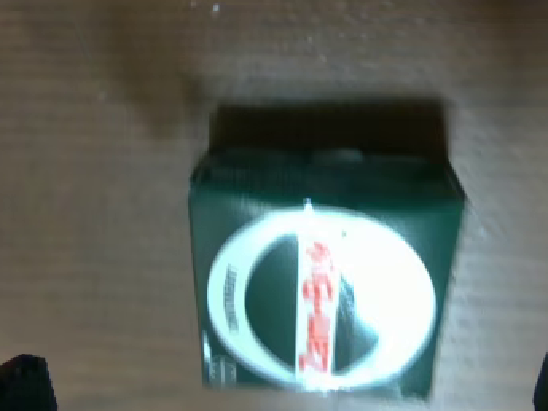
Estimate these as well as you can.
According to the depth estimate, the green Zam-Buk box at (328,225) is 11 centimeters from the camera.
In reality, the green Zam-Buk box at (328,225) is 6 centimeters wide.
